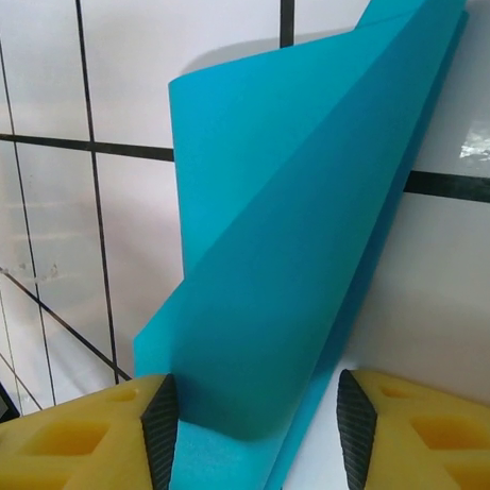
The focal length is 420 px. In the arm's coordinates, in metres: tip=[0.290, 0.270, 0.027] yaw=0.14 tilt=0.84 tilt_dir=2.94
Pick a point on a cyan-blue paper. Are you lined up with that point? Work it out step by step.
Cyan-blue paper: at (254, 144)
Going straight down, the gripper lands at: (257, 394)
Error right in the picture ≈ -0.008 m
Error up in the picture ≈ 0.055 m
Picture right, in the arm's axes = (cos(yaw), sin(yaw)) = (cos(0.14), sin(0.14)) = (0.990, 0.140)
Picture up, in the arm's axes = (-sin(yaw), cos(yaw)) = (-0.140, 0.990)
Move = error right × picture right + error up × picture up = -0.008 × (0.990, 0.140) + 0.055 × (-0.140, 0.990) = (-0.016, 0.053) m
New position = tip + move = (0.290, 0.270) + (-0.016, 0.053) = (0.274, 0.323) m
Distance to move = √((-0.016)² + 0.053²) = 0.055 m
Lined up (within 0.02 m)? 0.055 ≥ 0.02, so no
